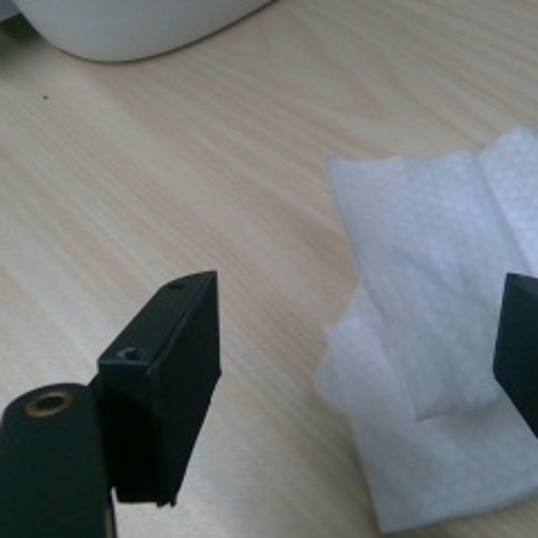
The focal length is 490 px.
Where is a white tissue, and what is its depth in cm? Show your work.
Pixel: (458, 218)
Opposite edges: (460, 153), (521, 499)
Size in the image = √((521 - 460)² + (499 - 153)²) = 351 px
True size ≈ 9.4 cm
Depth = focal length · true size / size in the image = 490 · 9.4 / 351 = 13.1 cm
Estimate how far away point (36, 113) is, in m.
0.20
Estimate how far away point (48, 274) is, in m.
0.16
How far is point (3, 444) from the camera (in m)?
0.06
